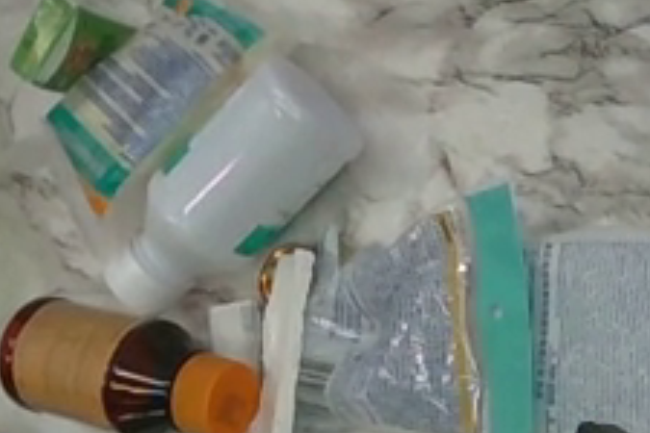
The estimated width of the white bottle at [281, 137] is 0.041 m.
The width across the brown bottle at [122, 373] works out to 0.038 m.
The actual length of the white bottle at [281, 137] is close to 0.104 m.
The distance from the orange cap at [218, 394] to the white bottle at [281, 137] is 0.087 m.
